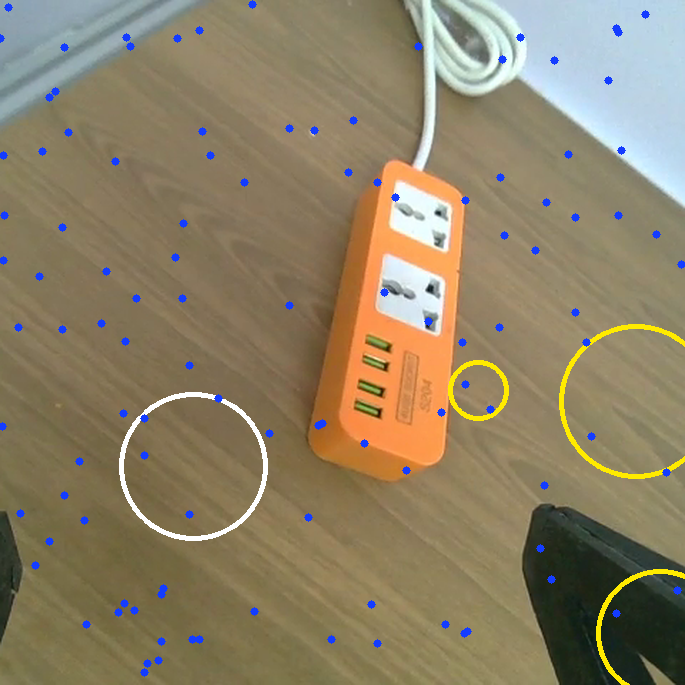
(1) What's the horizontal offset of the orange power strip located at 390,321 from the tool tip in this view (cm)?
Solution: 5.4 centimeters to the right
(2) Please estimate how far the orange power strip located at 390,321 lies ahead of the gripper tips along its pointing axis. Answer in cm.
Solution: Approx. 15.7 centimeters
